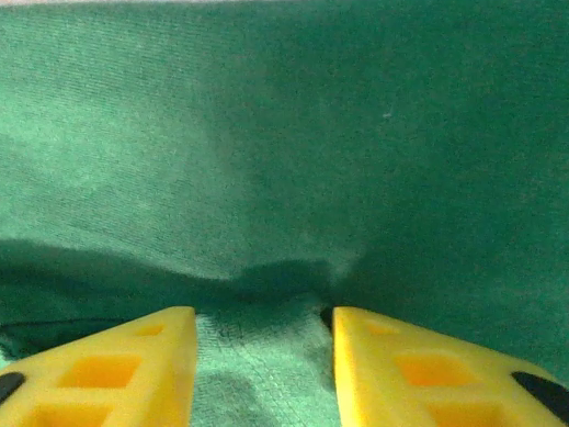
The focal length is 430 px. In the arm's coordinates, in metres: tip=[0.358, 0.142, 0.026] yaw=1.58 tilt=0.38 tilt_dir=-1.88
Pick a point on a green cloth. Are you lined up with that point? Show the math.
Green cloth: pixel (261, 166)
Going straight down, the gripper lands at: (263, 327)
Offset right in the image ~ -0.004 m
Offset up in the image ~ 0.034 m
Image right, in the arm's axes = (cos(yaw), sin(yaw)) = (cos(1.58), sin(1.58)) = (-0.009, 1.000)
Image up, in the arm's axes = (-sin(yaw), cos(yaw)) = (-1.000, -0.009)
Move = offset right * image right + offset up * image up = -0.004 * (-0.009, 1.000) + 0.034 * (-1.000, -0.009) = (-0.034, -0.004) m
Target = tip + move = (0.358, 0.142) + (-0.034, -0.004) = (0.324, 0.138) m
Distance to move = sqrt((-0.034)**2 + (-0.004)**2) = 0.034 m
Lined up (within 0.02 m)? 0.034 >= 0.02, so no
